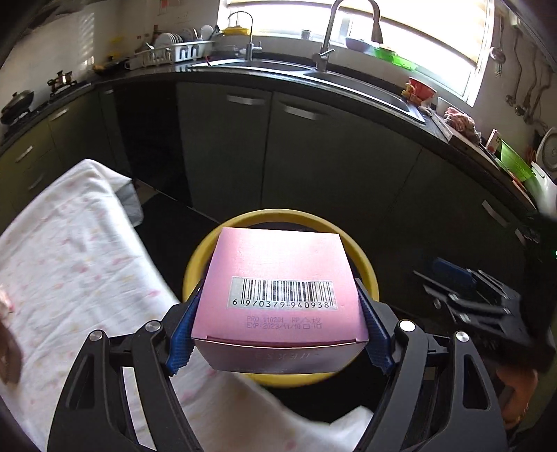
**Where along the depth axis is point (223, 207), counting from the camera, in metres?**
Approx. 0.94m

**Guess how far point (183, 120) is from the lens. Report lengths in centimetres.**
Approx. 69cm

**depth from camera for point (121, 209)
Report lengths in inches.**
Approx. 9in

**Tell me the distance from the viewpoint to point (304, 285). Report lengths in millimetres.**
Approx. 99mm

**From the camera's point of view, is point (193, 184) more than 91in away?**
No

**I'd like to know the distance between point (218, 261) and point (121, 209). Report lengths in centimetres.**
Approx. 23cm

